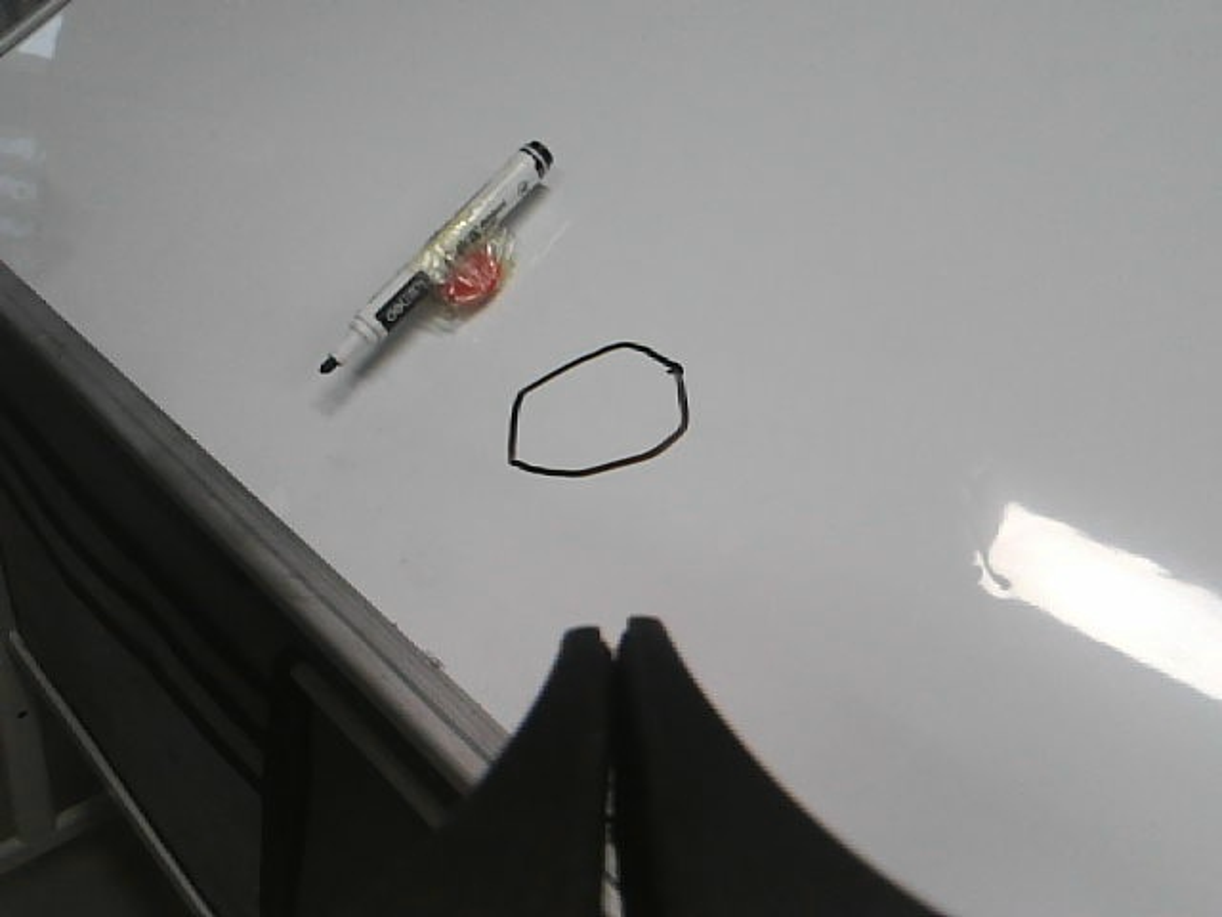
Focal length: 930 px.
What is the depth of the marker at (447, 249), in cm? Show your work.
True size ≈ 13.7 cm
Edges: (328, 372), (546, 147)
Size in the image = sqrt((546 - 328)^2 + (372 - 147)^2) = 313 px
Depth = focal length * true size / size in the image = 930 * 13.7 / 313 = 40.7 cm
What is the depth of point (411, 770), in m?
0.335
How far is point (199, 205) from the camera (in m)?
0.490
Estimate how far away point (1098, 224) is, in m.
0.342
